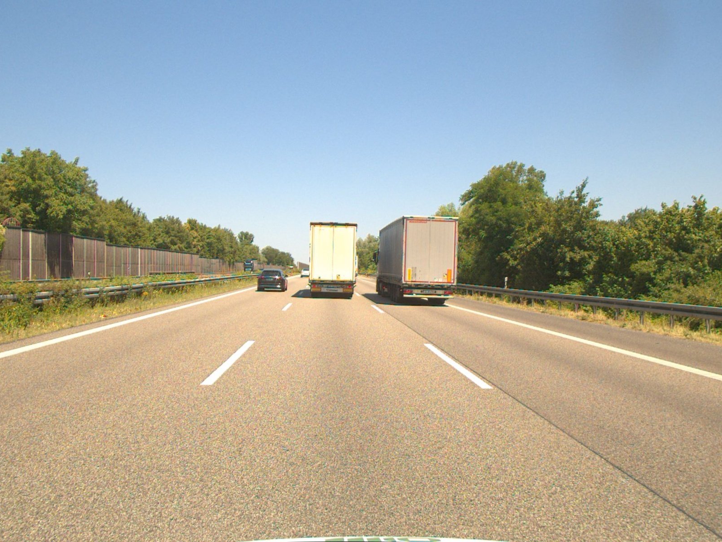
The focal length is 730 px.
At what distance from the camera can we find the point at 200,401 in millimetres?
8459

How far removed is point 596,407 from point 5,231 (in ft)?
208

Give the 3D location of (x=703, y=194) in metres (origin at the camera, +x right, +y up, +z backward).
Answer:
(13.27, 2.83, -28.53)

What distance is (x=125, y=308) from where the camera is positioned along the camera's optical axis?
81.2 ft

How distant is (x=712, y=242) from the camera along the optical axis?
86.6 feet

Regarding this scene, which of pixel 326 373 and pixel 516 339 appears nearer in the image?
pixel 326 373

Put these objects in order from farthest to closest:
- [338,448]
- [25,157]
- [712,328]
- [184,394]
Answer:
[25,157] > [712,328] > [184,394] > [338,448]

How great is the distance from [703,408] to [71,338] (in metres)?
12.4

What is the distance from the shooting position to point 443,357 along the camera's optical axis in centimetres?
1299

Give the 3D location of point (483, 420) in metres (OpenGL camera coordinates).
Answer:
(1.30, -1.50, -7.73)

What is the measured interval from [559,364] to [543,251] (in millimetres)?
28858

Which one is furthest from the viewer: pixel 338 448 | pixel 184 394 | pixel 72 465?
pixel 184 394

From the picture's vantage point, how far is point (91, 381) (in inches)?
385

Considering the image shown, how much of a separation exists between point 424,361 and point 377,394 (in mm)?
3478

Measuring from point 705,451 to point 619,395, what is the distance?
9.62ft

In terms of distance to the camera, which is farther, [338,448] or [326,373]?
[326,373]

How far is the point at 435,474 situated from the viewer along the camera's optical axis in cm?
551

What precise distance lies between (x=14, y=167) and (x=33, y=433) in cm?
7400

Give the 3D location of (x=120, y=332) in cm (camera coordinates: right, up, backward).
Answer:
(-575, -140, -1729)

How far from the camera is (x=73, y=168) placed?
78275 millimetres

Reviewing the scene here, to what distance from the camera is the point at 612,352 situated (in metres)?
14.3

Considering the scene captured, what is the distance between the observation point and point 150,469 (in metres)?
5.53

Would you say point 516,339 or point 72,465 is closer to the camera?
point 72,465
